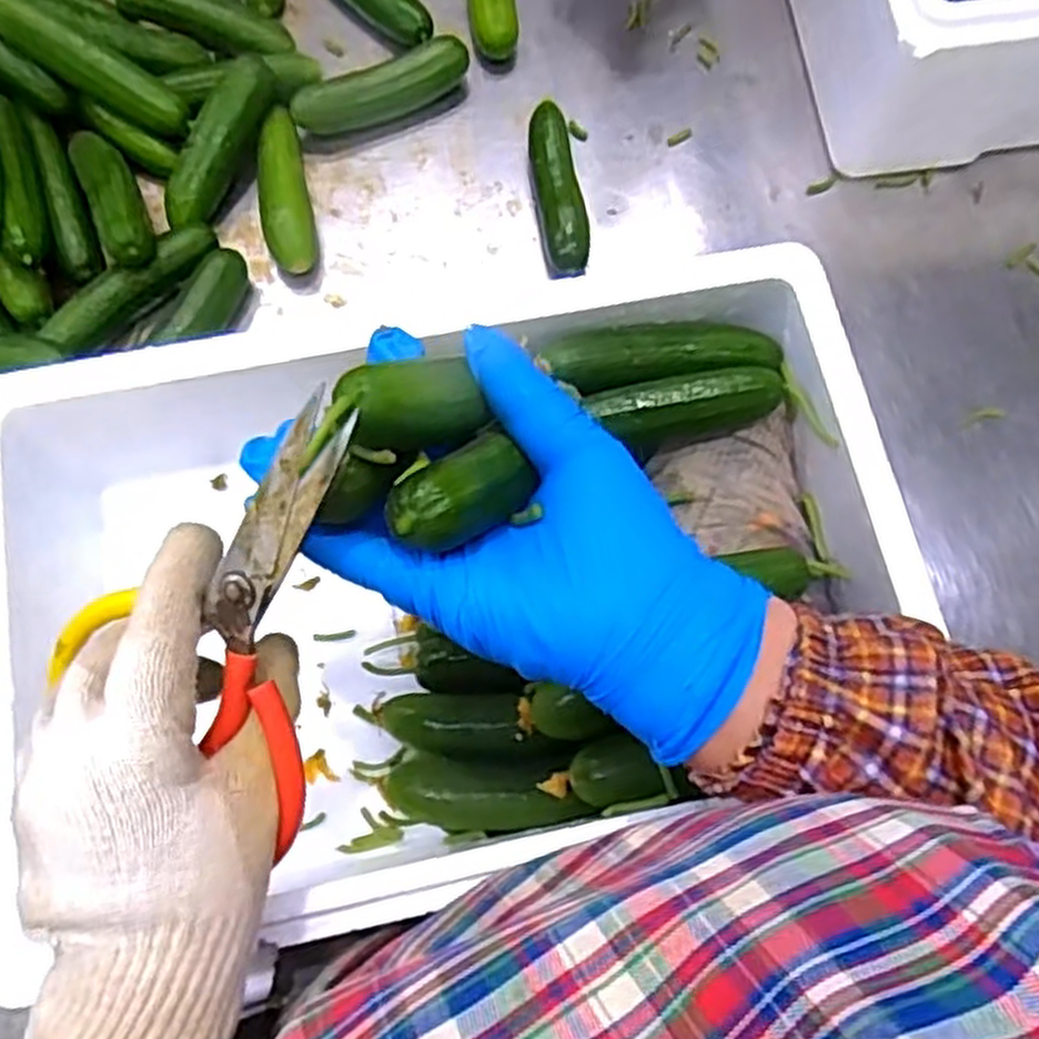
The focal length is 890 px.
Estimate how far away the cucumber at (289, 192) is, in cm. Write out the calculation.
Endpoints: (273, 108), (304, 278)
Actual size ≈ 10.9 cm
Apparent size = √((304 − 273)² + (278 − 108)²) = 173 px
Distance from the camera = focal length × actual size / apparent size = 890 × 10.9 / 173 = 56.1 cm
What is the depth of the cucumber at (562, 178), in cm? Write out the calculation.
Endpoints: (541, 102), (574, 277)
Actual size ≈ 11.4 cm
Apparent size = √((574 − 541)² + (277 − 102)²) = 178 px
Distance from the camera = focal length × actual size / apparent size = 890 × 11.4 / 178 = 57.0 cm
